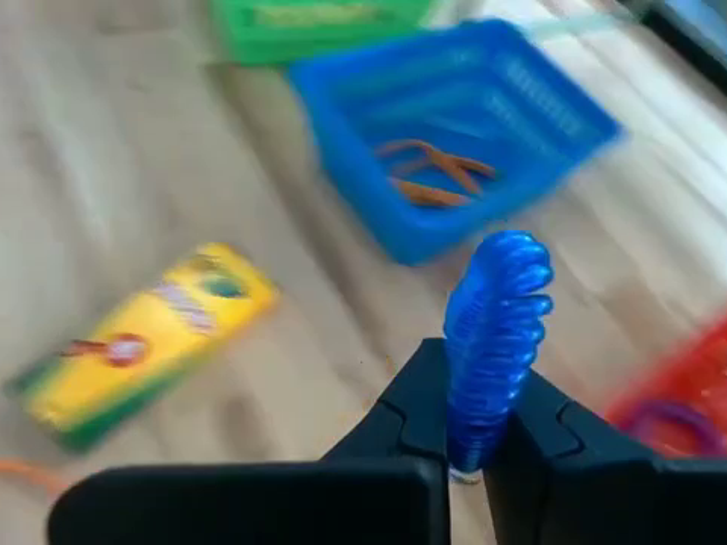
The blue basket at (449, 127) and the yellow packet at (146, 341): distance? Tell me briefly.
Best guess: 218 mm.

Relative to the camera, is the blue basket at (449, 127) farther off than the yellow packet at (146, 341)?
yes

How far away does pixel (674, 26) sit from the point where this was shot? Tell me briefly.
That's 430 mm.

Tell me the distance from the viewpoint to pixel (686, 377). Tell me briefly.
Estimated at 240 mm.

